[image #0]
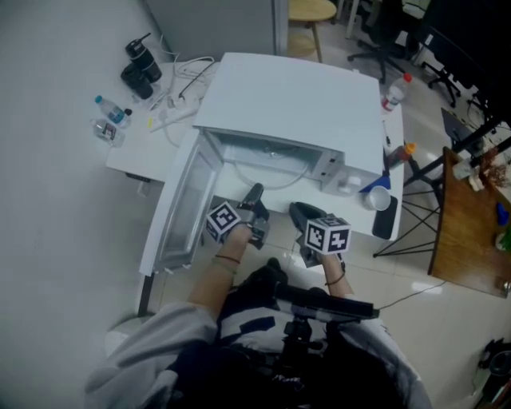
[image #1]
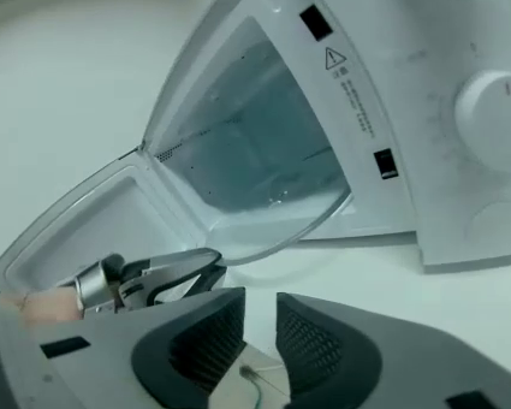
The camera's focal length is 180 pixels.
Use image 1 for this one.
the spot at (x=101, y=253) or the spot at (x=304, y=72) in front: the spot at (x=304, y=72)
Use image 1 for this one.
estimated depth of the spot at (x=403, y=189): 11 centimeters
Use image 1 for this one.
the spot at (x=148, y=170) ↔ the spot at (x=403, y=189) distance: 36 centimeters
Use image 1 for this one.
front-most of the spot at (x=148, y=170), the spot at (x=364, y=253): the spot at (x=364, y=253)
